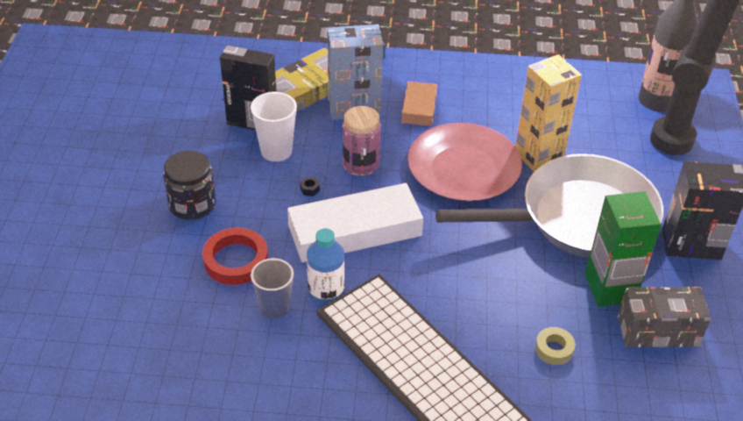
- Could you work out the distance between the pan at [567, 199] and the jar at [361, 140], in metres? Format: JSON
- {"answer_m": 0.39}
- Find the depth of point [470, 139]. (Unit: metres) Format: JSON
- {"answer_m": 1.95}
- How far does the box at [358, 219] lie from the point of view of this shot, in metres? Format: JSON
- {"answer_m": 1.74}
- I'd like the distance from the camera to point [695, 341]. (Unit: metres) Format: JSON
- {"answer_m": 1.61}
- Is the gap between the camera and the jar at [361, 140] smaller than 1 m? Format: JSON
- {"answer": false}
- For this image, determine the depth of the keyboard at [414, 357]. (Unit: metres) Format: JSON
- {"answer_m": 1.58}
